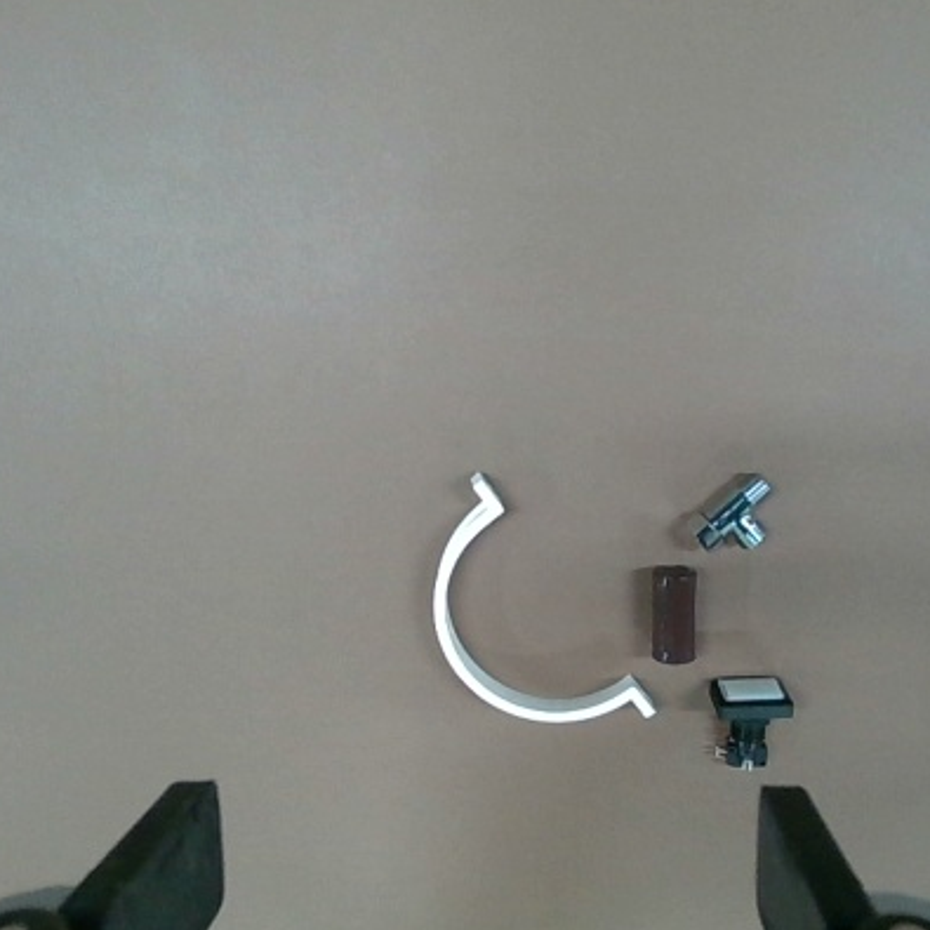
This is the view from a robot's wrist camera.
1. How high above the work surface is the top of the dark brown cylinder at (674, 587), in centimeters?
2.5 cm
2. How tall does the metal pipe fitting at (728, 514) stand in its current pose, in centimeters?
2.0 cm
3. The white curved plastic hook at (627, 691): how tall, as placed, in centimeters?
2.2 cm
